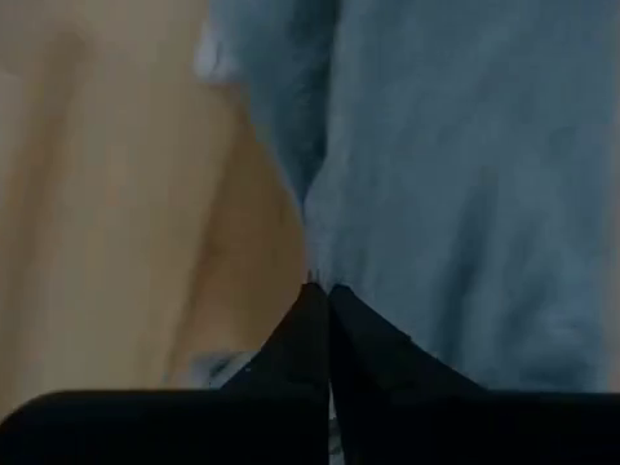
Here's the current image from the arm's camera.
Using depth, how far is point (91, 159) from point (244, 80), in centimetres? Roughly is fine. Digits only. Answer: 8
What distance separates point (535, 118) from the camera, in centimetres? Roughly is fine. Digits only. Answer: 21
What depth would a depth sensor at the camera report for point (447, 198), in centimetres? Roughly is fine. Digits only. Answer: 20
How far into the scene is point (91, 159), counting from the camera, in centimetres? Roughly is fine. Digits only. Answer: 18
Give me the range from the camera to point (113, 235). (Unit: centimetres) Roughly is fine. Digits only. Answer: 18
I need to know if point (244, 80) is closer than 8 cm to the camera. Answer: no
